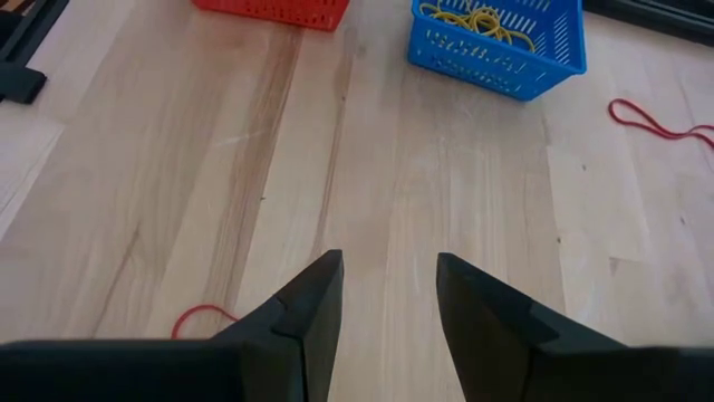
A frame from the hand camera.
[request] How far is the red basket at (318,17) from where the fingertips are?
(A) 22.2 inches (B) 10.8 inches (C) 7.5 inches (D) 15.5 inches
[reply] (B) 10.8 inches
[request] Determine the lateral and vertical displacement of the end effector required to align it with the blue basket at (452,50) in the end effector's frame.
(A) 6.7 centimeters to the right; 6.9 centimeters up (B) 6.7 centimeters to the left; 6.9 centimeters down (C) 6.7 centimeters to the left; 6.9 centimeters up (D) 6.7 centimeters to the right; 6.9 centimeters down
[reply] (A) 6.7 centimeters to the right; 6.9 centimeters up
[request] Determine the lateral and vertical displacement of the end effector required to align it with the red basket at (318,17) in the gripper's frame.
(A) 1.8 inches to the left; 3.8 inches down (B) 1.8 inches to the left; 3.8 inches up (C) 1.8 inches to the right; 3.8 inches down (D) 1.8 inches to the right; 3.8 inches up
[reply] (B) 1.8 inches to the left; 3.8 inches up
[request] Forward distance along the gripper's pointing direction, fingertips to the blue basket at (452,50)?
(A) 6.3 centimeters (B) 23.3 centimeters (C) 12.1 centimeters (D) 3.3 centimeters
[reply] (B) 23.3 centimeters
